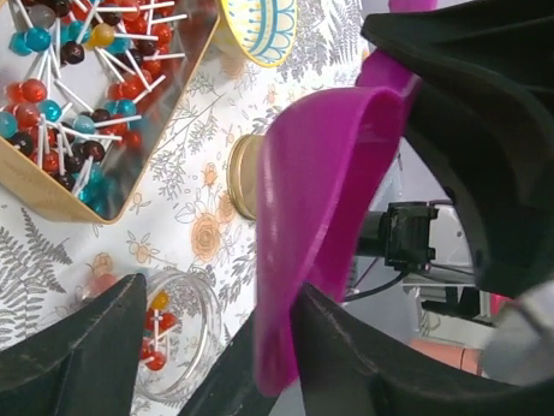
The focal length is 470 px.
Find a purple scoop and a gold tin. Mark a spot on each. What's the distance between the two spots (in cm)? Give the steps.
Purple scoop: pixel (329, 147), depth ≈ 14.4 cm
Gold tin: pixel (242, 167), depth ≈ 43.9 cm
Gap across the image ≈ 3.5 cm
Depth gap = 43.9 - 14.4 = 29.5 cm
Distance = √(gap across the image² + depth gap²) = √(3.5² + 29.5²) = 29.7 cm
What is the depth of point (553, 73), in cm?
16.4
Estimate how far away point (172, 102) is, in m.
0.310
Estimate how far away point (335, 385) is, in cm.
8.7
